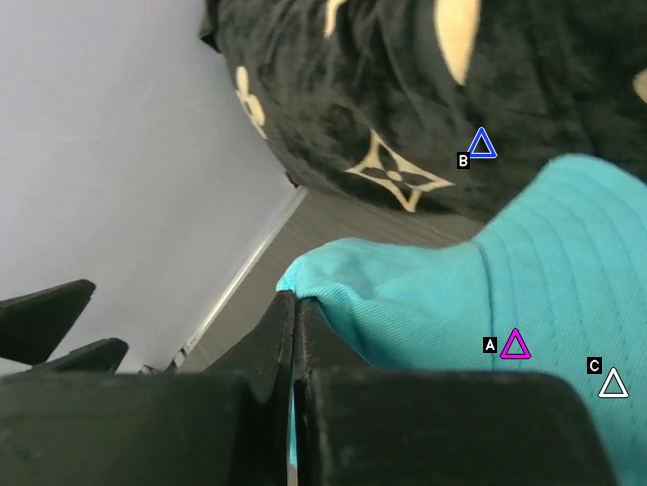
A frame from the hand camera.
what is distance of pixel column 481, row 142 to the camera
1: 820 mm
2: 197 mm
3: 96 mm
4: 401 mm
4
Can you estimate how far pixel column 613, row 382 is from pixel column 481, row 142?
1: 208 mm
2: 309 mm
2
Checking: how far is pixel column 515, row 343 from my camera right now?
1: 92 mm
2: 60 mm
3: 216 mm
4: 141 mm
4
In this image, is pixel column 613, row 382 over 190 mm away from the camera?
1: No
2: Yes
1
